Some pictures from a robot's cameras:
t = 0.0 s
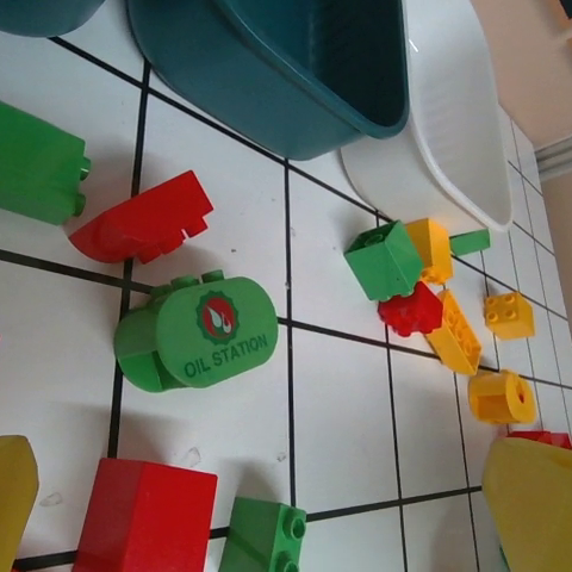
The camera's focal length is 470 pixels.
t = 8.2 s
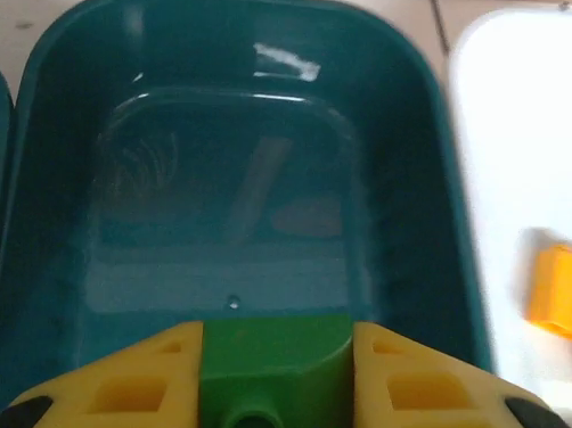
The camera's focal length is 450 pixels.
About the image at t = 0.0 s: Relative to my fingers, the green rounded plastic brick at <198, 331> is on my left.
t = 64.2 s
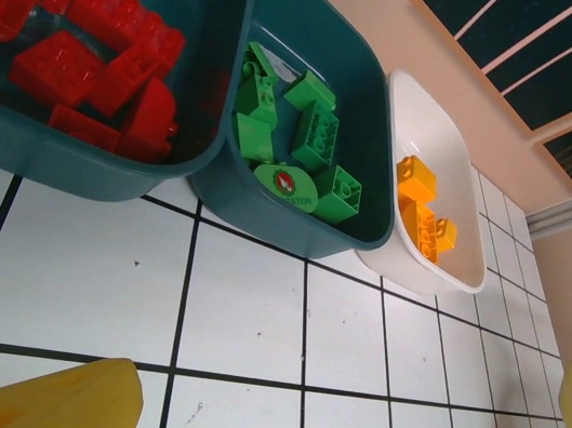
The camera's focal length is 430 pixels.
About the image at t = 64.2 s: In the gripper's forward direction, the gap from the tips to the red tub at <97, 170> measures 11 cm.
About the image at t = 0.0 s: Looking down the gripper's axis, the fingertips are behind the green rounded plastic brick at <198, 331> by 8 cm.
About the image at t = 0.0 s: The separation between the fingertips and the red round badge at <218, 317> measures 10 cm.
